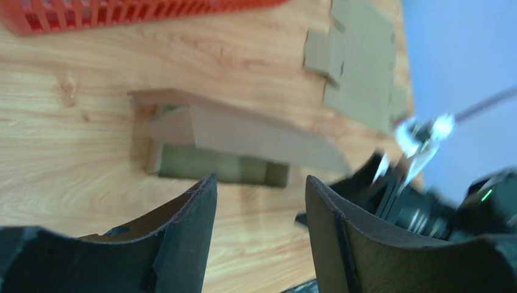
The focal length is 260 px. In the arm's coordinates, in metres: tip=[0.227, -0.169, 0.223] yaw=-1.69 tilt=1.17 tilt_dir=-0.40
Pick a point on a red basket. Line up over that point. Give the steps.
Red basket: pixel (29, 16)
Going straight down, the gripper lands at: (161, 190)
Error right in the image ~ -0.139 m
Error up in the image ~ 0.144 m
Image right, in the arm's axes = (cos(yaw), sin(yaw)) = (cos(-1.69), sin(-1.69)) = (-0.119, -0.993)
Image up, in the arm's axes = (-sin(yaw), cos(yaw)) = (0.993, -0.119)
Move = error right * image right + error up * image up = -0.139 * (-0.119, -0.993) + 0.144 * (0.993, -0.119) = (0.160, 0.121) m
Target = tip + move = (0.227, -0.169) + (0.160, 0.121) = (0.387, -0.048) m
Distance to move = sqrt(0.160**2 + 0.121**2) = 0.201 m
Lined up to begin with (within 0.02 m)? 0.201 >= 0.02, so no
